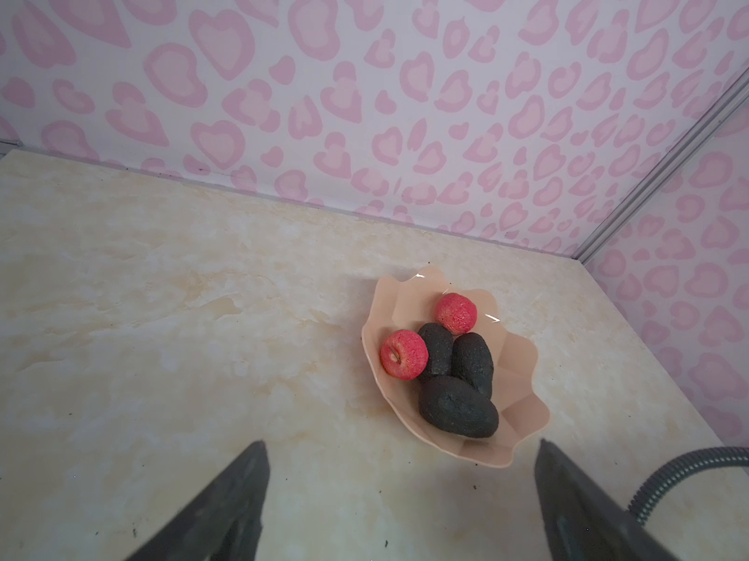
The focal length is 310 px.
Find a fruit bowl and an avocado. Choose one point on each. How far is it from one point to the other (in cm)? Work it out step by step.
Fruit bowl: at (403, 306), depth ≈ 43.7 cm
Avocado: at (456, 407), depth ≈ 33.0 cm
Offset in the image plane ≈ 10.6 cm
Depth offset = 43.7 − 33.0 = 10.7 cm
Distance = √(offset in the image plane² + depth offset²) = √(10.6² + 10.7²) = 15.1 cm
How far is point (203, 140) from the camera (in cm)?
48.1
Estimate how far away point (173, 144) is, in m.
0.474
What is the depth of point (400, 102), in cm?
51.1
